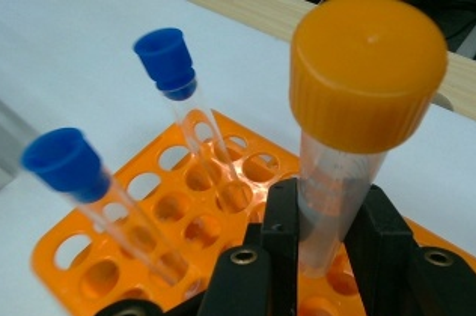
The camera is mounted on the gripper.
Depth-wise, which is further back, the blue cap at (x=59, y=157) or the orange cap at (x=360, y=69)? the blue cap
